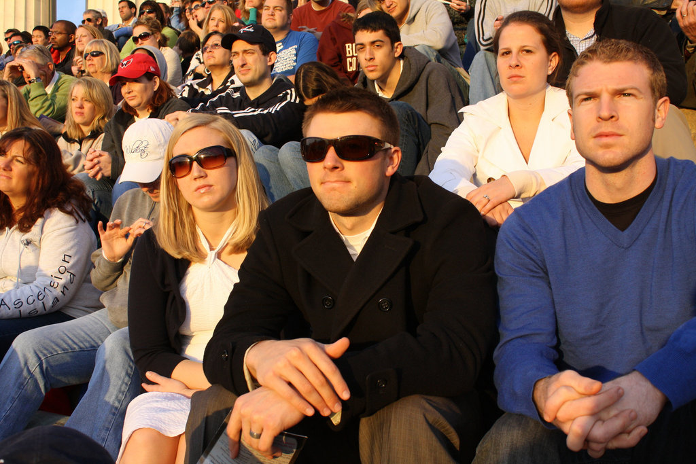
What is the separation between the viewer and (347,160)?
2.58 meters

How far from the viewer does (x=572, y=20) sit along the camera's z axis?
470cm

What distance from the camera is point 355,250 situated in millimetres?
2684

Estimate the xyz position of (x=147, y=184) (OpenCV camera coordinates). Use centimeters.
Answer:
(-131, -31, 408)

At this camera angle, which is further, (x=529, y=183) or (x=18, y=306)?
(x=18, y=306)

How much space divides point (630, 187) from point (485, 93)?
9.95ft

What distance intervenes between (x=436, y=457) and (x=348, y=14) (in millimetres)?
6188

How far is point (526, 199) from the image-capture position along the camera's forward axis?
3211 mm

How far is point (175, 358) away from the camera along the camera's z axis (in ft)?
9.83

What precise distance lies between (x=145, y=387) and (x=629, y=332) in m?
2.10

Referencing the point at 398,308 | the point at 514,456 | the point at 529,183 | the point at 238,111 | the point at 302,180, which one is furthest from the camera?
the point at 238,111

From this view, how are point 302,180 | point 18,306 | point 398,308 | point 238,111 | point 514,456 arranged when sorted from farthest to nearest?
point 238,111, point 302,180, point 18,306, point 398,308, point 514,456

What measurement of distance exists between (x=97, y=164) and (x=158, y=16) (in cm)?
715

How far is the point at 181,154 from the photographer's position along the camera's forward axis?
3.23 m

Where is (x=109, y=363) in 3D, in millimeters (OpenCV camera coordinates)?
(-1225, 674, 3229)

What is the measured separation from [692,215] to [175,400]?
2.20m

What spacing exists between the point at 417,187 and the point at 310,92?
2.97 metres

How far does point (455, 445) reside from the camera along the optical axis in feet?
7.07

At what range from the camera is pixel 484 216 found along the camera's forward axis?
2871 millimetres

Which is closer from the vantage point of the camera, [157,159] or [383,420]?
[383,420]

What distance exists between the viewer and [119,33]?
499 inches

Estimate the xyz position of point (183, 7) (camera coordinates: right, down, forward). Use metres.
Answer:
(-3.25, -4.45, 12.45)

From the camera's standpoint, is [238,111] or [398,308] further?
[238,111]
